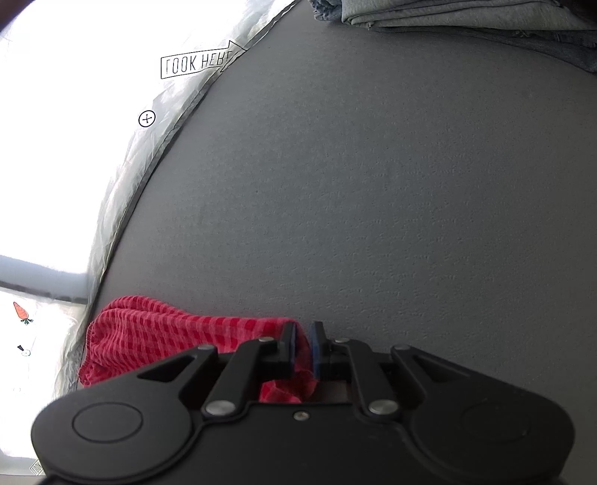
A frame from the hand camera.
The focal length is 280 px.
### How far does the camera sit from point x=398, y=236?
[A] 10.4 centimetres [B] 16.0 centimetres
B

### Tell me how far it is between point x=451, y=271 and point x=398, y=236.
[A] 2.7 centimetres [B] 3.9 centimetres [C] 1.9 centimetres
B

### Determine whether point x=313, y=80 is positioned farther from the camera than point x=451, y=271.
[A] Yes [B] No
A

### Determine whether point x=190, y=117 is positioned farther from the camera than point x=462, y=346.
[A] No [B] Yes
B

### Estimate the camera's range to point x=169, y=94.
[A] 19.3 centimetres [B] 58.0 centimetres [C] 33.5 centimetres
C

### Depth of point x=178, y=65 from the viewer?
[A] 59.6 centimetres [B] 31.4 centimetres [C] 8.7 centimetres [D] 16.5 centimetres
B

